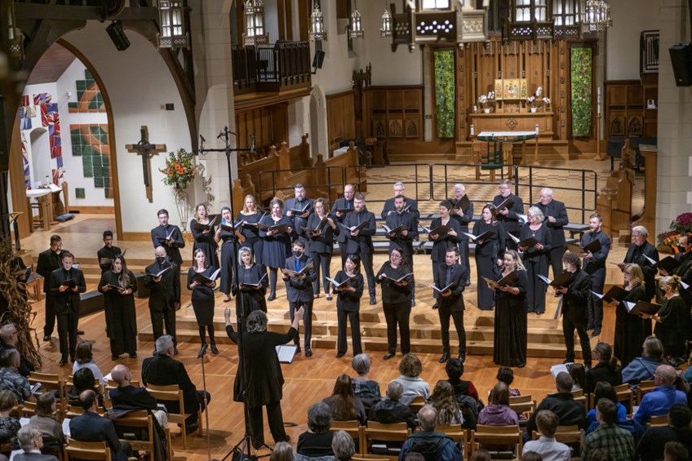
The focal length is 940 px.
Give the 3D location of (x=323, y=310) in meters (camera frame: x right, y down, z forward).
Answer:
(-0.33, 1.16, 13.67)

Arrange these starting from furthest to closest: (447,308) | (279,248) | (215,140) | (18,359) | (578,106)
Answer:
(578,106)
(215,140)
(279,248)
(447,308)
(18,359)

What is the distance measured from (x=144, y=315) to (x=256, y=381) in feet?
19.7

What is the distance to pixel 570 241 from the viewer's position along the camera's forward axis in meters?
15.7

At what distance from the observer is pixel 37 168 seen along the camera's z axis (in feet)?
68.5

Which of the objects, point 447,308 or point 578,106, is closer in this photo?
point 447,308

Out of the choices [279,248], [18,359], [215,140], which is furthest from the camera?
[215,140]

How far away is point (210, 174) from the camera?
58.2 feet

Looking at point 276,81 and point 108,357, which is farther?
point 276,81

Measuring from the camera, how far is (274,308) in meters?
13.9

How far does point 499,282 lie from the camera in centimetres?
1144

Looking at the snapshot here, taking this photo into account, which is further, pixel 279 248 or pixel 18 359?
pixel 279 248

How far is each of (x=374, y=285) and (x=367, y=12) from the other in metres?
16.4

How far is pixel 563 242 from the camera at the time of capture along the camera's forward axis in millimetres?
13496

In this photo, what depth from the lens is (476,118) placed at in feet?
91.0

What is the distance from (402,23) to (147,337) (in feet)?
27.3

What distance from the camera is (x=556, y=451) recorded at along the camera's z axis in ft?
23.7

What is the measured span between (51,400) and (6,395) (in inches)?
15.5

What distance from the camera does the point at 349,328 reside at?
43.9ft

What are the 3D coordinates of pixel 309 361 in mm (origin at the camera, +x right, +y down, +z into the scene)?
(-486, 1759, 12587)

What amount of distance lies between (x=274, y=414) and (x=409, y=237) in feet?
15.4

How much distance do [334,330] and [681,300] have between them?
487 cm

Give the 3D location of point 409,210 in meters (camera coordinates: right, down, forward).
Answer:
(0.93, -0.30, 13.76)
